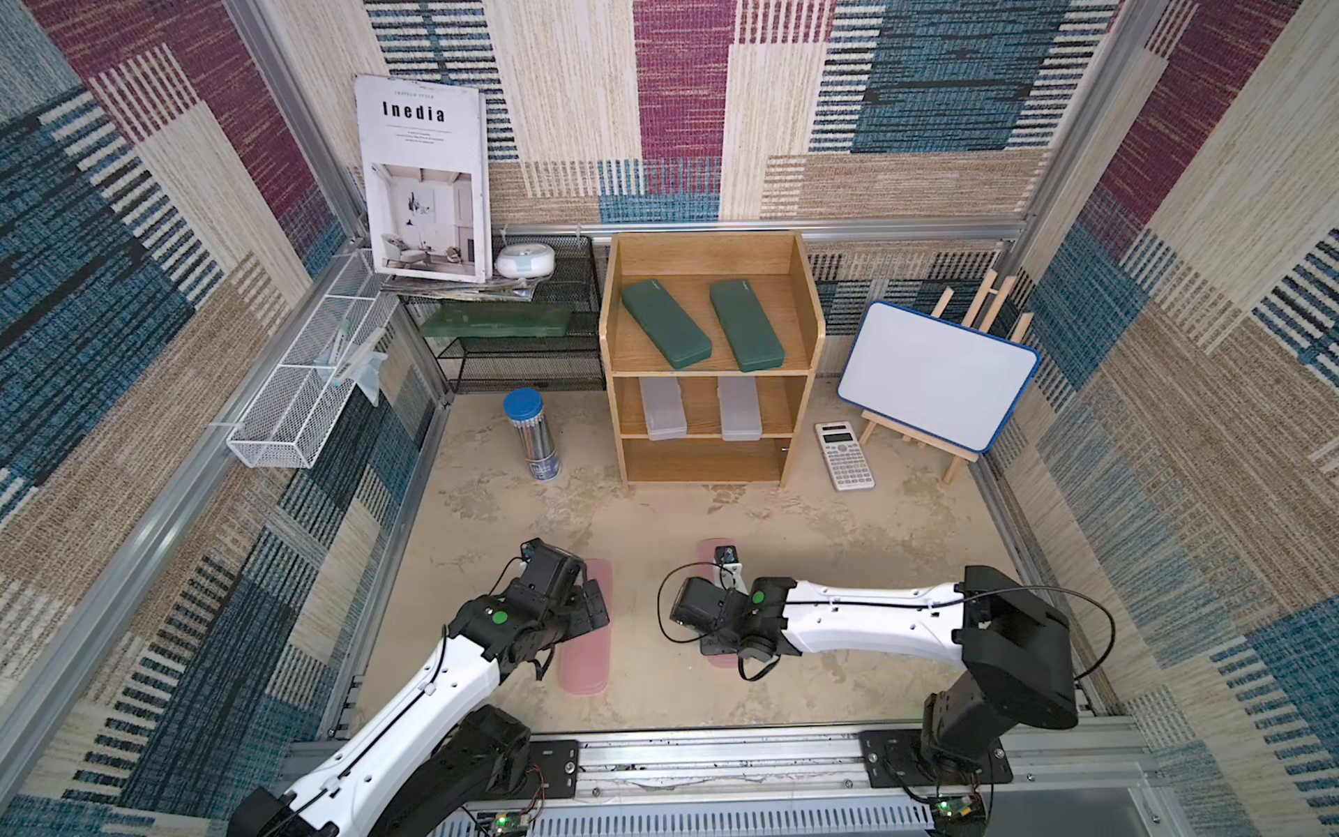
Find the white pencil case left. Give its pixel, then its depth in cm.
(664, 409), 93.3 cm
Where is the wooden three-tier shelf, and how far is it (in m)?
(718, 337), 0.858 m
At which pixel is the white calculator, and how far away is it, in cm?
(844, 458), 107.6 cm
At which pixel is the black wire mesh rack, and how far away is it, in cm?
(472, 365), 120.8 cm
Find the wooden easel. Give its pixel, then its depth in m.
(872, 420), 1.065 m
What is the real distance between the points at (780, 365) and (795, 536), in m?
0.35
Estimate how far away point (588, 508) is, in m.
1.03
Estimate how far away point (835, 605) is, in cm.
54.1
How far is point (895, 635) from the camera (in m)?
0.49
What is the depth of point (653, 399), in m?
0.95
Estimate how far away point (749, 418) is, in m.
0.92
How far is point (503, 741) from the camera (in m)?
0.63
